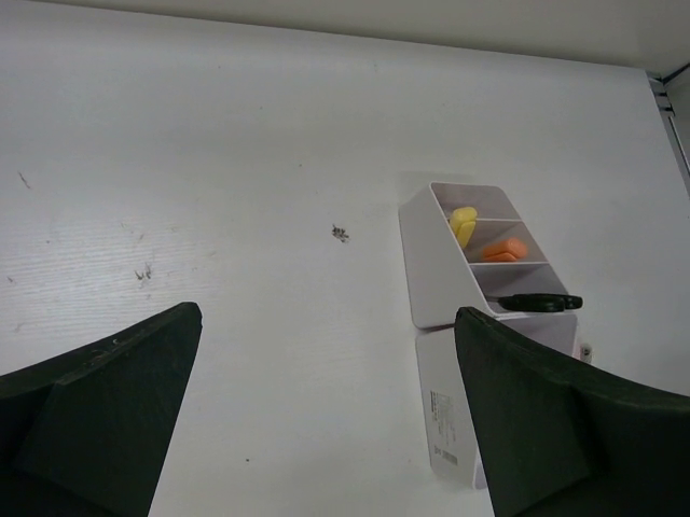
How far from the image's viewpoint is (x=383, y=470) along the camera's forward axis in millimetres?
412

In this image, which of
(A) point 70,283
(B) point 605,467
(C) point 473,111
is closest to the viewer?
(B) point 605,467

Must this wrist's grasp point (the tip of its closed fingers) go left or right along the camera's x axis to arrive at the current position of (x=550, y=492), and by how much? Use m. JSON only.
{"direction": "right", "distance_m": 0.046}

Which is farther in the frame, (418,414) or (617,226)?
(617,226)

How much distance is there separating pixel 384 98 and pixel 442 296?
0.879ft

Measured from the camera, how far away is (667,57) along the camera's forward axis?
0.714 metres

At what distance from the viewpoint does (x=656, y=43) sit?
665 millimetres

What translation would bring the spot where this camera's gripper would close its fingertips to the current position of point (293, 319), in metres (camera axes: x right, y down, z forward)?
(-0.041, 0.037, 0.270)

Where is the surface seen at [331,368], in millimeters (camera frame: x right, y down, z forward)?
(-10, 104, 420)

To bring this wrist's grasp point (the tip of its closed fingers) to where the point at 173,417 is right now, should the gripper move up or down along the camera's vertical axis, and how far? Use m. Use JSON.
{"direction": "down", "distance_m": 0.029}

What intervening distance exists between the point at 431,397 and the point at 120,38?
487mm

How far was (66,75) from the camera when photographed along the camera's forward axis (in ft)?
1.320

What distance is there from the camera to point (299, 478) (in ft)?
1.265

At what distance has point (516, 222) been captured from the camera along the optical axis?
423 millimetres

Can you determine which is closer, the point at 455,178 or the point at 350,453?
the point at 350,453

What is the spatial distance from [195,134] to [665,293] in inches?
26.28

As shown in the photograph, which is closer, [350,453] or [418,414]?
[350,453]

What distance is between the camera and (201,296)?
0.396m

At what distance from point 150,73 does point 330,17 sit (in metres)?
0.219

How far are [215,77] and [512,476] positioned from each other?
470mm

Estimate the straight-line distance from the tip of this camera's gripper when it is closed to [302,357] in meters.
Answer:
0.276

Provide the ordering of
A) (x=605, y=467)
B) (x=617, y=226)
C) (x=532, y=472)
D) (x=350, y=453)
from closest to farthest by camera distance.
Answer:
(x=605, y=467) → (x=532, y=472) → (x=350, y=453) → (x=617, y=226)

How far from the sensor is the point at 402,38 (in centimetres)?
55.1

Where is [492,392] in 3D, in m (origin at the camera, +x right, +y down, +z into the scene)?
(0.040, 0.034, 0.112)

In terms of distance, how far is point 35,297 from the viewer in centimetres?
35.2

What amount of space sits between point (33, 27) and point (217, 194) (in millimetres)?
235

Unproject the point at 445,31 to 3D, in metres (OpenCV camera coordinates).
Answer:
(0.139, -0.310, 0.555)
